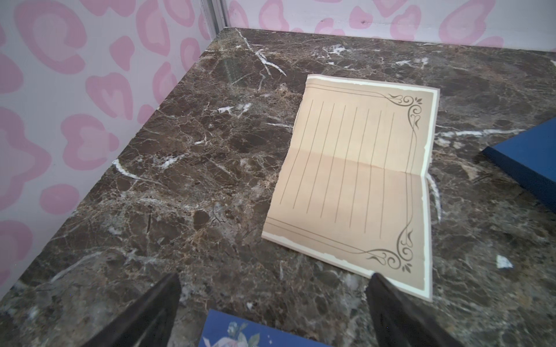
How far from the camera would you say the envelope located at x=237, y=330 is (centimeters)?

around 13.4 cm

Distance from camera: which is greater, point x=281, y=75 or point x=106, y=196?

point x=281, y=75

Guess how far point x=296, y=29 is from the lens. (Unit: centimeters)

around 35.4 cm

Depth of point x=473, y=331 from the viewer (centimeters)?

around 12.5 cm

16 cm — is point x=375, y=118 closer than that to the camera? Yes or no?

no

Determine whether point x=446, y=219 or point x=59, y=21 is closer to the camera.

point x=446, y=219

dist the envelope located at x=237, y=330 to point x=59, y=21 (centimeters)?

around 32.2 cm

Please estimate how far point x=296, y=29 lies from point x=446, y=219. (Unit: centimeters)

around 35.6 cm

